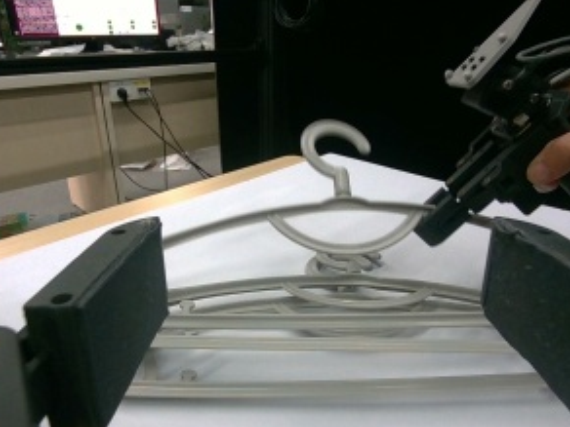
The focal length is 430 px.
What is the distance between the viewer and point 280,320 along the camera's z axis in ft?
1.057

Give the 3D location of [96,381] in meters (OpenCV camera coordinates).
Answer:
(-0.031, 0.028, 0.070)

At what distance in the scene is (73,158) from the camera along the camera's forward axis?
64.15 inches

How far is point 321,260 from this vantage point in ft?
1.350

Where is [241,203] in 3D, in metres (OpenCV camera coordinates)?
(-0.058, -0.013, 0.560)

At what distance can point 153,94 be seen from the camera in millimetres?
1750

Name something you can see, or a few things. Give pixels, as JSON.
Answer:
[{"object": "gripped hanger", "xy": [336, 205]}]

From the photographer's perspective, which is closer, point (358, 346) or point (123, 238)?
point (123, 238)

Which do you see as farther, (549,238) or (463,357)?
(463,357)

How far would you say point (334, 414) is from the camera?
0.856 feet

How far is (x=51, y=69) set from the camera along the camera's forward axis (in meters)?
1.374

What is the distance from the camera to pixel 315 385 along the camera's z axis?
0.895 ft

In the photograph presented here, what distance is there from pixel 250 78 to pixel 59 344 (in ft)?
5.249

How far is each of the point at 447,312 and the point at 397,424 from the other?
0.105 meters

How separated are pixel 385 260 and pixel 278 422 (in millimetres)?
214

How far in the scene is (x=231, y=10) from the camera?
150.6 cm

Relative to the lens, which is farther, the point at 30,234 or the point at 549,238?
the point at 30,234

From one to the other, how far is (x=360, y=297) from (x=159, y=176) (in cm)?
209.5
